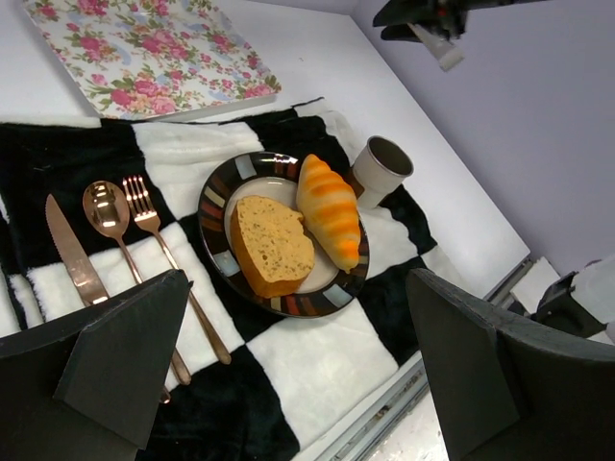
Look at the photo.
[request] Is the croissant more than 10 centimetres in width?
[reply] No.
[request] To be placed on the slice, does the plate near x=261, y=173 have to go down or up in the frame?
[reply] Down.
